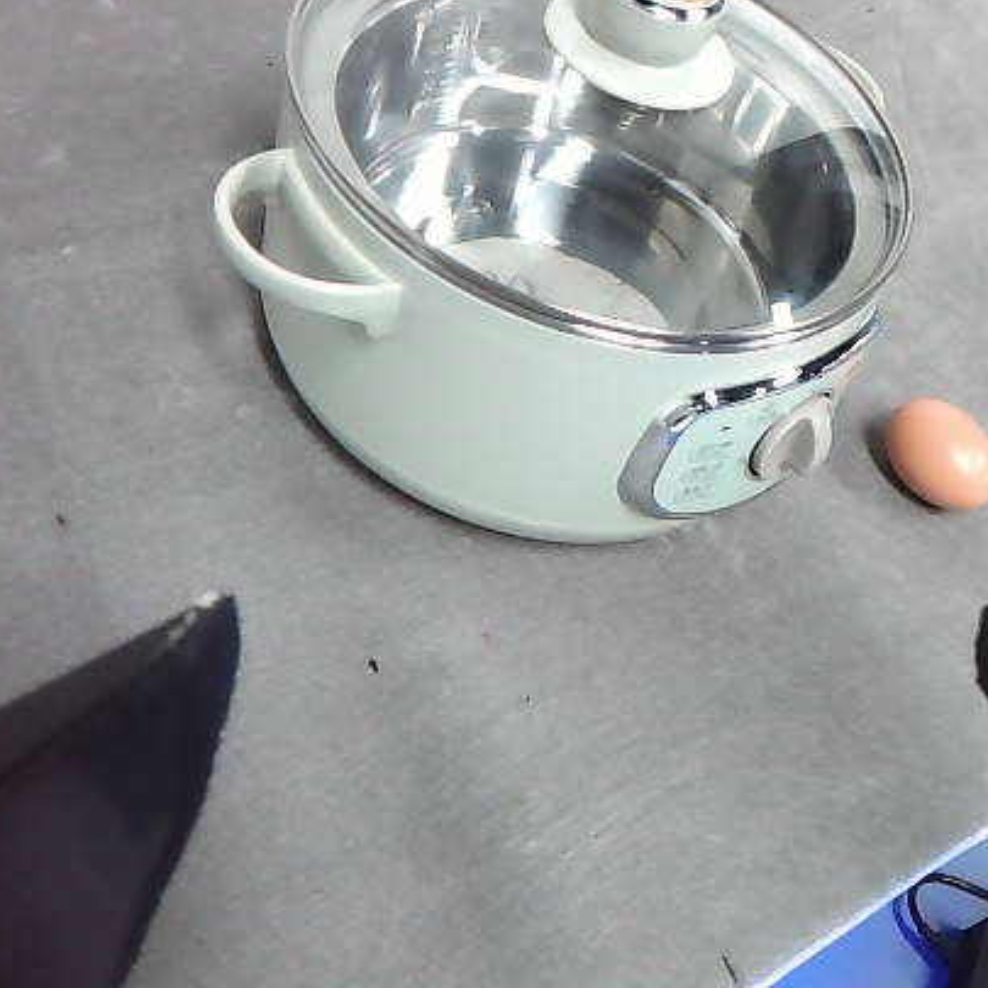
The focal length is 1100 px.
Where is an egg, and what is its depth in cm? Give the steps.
Position in the image: (942, 452)
Edge pixels: (909, 487), (975, 422)
Span in pixels = sqrt((975 - 909)**2 + (487 - 422)**2) = 93 px
Real span ~ 4.5 cm
Depth = focal length * real span / span in pixels = 1100 * 4.5 / 93 = 53.2 cm
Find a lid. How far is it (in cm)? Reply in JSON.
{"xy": [567, 196], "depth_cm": 52.9}
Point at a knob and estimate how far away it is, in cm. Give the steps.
Position in the image: (796, 445)
Edge pixels: (752, 472), (829, 420)
Span in pixels = sqrt((829 - 752)**2 + (472 - 420)**2) = 93 px
Real span ~ 3.3 cm
Depth = focal length * real span / span in pixels = 1100 * 3.3 / 93 = 39.0 cm
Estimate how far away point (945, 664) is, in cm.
46.7
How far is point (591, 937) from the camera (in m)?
0.361
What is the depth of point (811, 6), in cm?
80.7
